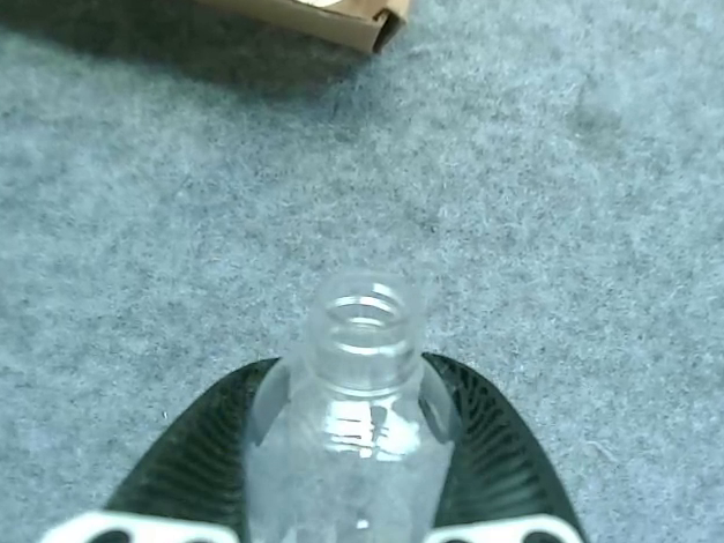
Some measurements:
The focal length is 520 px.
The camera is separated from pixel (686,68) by 17.5 cm.
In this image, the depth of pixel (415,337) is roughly 18.3 cm.
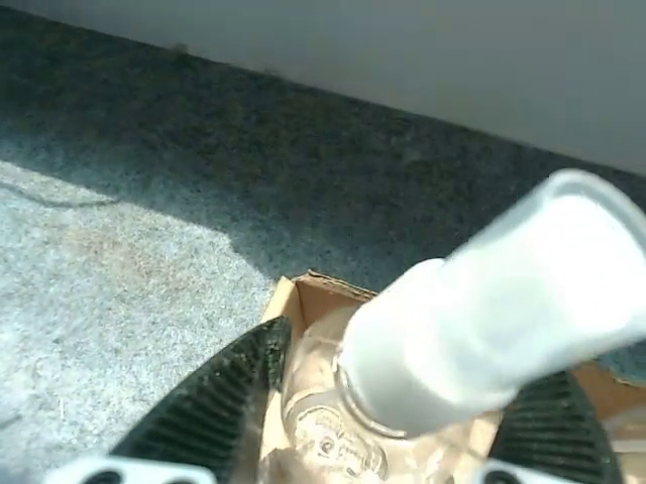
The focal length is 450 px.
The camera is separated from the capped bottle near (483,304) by 7.7 cm.
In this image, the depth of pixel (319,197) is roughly 22.7 cm.
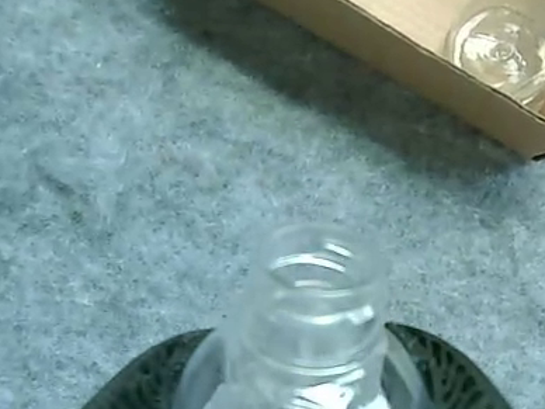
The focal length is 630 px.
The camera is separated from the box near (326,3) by 18.5 cm.
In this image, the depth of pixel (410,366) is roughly 10.9 cm.
